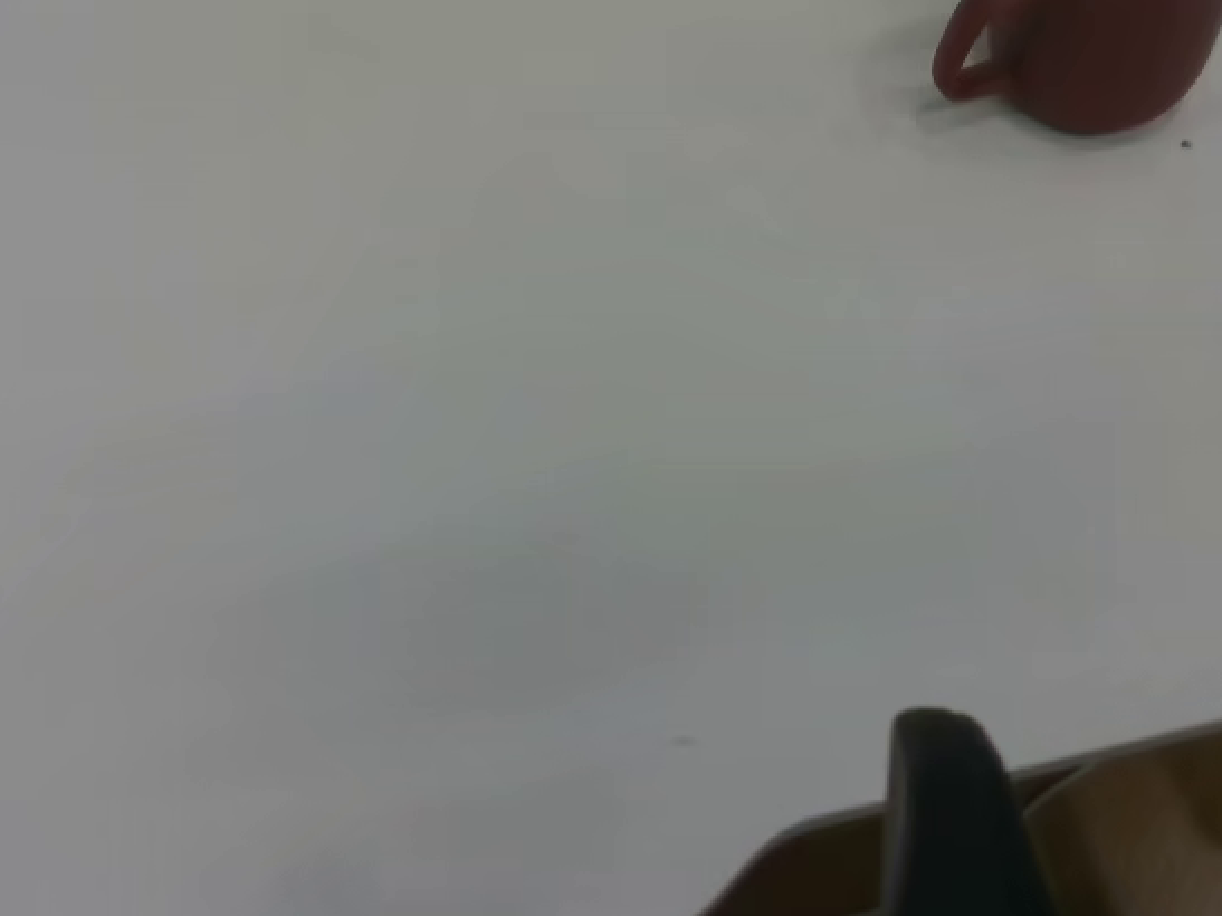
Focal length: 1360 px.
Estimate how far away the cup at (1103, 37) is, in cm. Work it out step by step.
Actual size ≈ 10.9 cm
Endpoints: (943, 37), (1216, 37)
Size in the image = 1216 − 943 = 273 px
Depth = focal length × actual size ÷ size in the image = 1360 × 10.9 ÷ 273 = 54.3 cm
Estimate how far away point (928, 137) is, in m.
0.59
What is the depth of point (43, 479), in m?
0.50
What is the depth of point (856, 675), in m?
0.47
